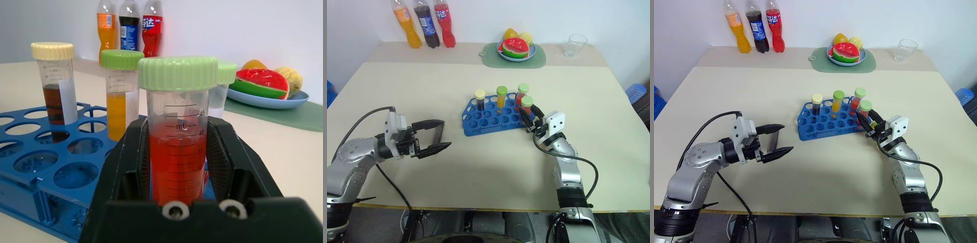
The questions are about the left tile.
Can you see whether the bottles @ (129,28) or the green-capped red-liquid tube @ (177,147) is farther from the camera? I think the bottles.
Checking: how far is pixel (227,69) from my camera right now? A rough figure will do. 12cm from the camera.
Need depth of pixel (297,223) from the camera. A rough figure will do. Looks like 5cm.
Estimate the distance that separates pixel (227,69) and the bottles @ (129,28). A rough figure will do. Straight line: 60cm.
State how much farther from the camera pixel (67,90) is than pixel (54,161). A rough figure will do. Looks like 3cm.
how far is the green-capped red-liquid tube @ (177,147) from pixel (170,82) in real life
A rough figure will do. About 3cm apart.
